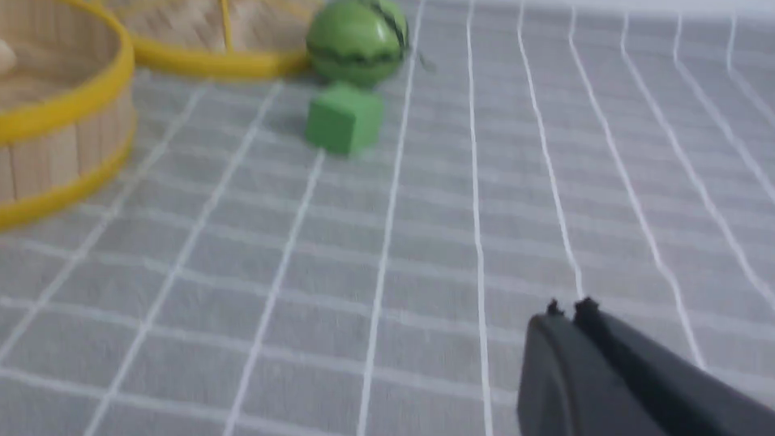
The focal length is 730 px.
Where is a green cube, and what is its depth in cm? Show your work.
Pixel: (346, 110)
Endpoints: (309, 113), (379, 126)
Apparent span = √((379 - 309)² + (126 - 113)²) = 71 px
Physical span ≈ 4.8 cm
Distance from the camera = focal length · physical span / apparent span = 730 · 4.8 / 71 = 49.4 cm
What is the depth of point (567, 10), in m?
0.79
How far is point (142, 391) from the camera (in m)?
0.29
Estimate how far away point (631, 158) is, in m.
0.51
